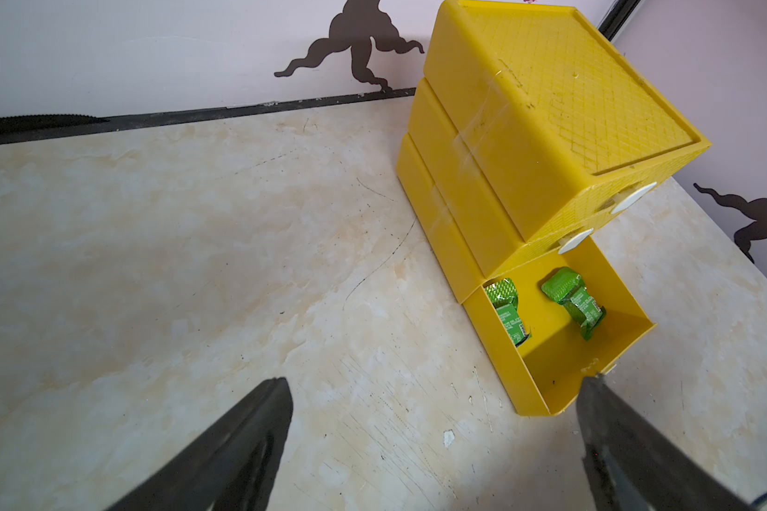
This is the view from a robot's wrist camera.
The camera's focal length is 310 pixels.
the yellow drawer at (570, 132) approach-axis distance ahead of gripper (inches) = 6.6
wrist-cam vertical offset from the gripper's centerline to the yellow drawer at (570, 132) (inches; count up as positive) = +1.5
sideways move to the yellow drawer at (570, 132) (inches; count right as positive) = +4.1
